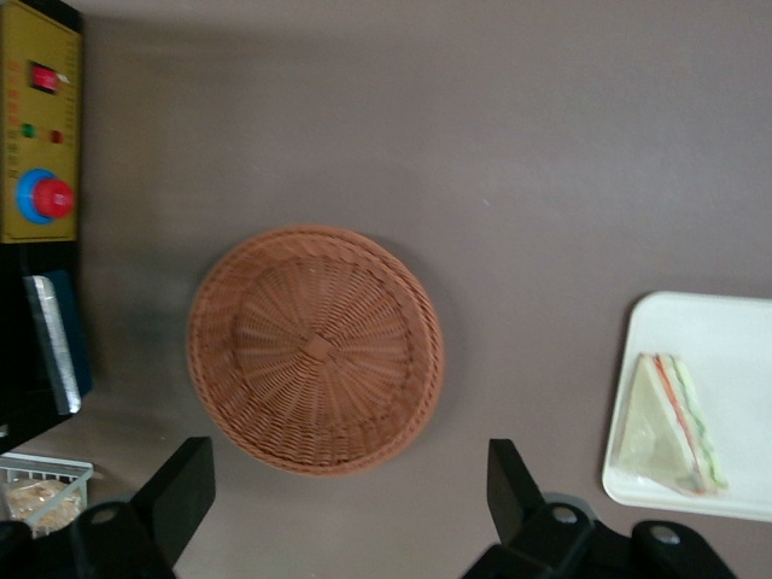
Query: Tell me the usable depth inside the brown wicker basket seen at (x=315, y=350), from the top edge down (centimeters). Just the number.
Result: 5
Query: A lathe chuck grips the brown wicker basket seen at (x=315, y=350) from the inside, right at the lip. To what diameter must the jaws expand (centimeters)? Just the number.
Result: 27
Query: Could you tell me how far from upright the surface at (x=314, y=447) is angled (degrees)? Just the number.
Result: 42
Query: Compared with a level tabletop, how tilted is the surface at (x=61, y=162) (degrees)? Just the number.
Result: 87
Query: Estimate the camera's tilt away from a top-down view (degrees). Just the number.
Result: 12
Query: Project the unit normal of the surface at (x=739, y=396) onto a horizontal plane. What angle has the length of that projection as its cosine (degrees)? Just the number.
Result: 89
